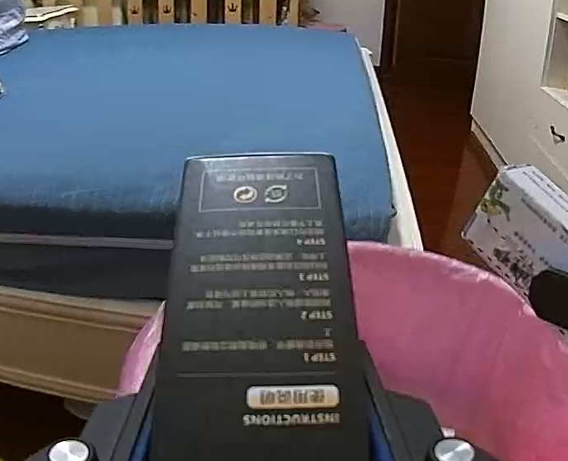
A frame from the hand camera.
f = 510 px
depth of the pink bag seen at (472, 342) Roughly 0.312 meters from the viewpoint.
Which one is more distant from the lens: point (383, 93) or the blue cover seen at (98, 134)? Point (383, 93) is farther.
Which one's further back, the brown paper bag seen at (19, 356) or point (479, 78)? I don't see a brown paper bag.
